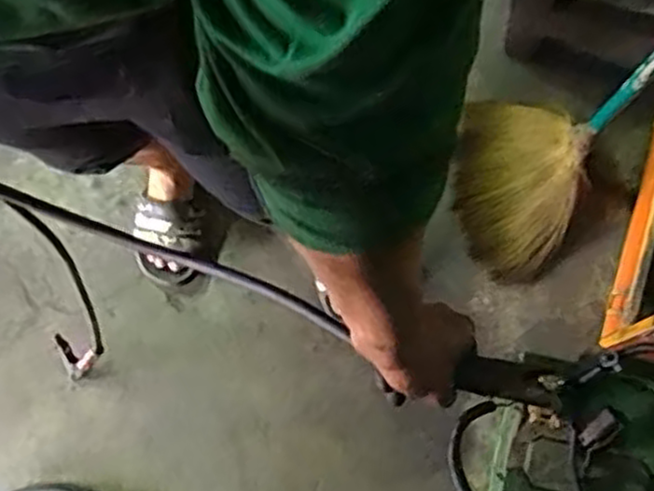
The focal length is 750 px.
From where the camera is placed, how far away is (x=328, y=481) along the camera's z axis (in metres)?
1.235

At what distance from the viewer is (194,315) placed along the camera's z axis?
1.332 metres

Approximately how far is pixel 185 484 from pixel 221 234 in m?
0.431

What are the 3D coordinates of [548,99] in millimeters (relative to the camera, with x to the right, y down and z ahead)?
(389, -252, 1281)

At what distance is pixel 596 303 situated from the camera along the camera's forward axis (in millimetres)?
1210

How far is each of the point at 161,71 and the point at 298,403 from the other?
2.688ft

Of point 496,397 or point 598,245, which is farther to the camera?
point 598,245

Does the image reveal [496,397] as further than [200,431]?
No

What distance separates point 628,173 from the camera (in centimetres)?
124.5

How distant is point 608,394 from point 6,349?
110.8 cm

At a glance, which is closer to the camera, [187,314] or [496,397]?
[496,397]

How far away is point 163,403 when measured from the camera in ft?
4.299

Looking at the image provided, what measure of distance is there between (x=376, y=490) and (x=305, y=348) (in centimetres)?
26.8

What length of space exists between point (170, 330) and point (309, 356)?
24.6 cm

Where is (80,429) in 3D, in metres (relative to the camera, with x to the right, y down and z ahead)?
(-0.410, 0.317, 1.318)

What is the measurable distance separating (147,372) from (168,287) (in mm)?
150

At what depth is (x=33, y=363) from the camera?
137.0 centimetres

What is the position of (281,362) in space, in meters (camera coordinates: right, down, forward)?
(-0.073, 0.204, 1.291)

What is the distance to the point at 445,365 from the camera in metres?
0.605

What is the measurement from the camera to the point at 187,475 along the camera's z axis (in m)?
1.261

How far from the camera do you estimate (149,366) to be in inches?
52.47
